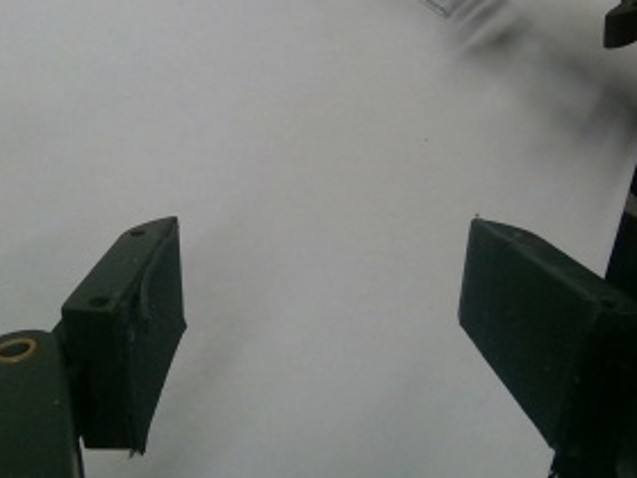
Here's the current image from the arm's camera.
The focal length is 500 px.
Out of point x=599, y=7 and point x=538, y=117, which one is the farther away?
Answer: point x=599, y=7
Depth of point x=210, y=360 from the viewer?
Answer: 0.155 metres from the camera.
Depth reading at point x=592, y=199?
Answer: Maybe 0.300 metres.
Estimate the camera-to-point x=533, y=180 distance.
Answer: It's 0.285 metres away.
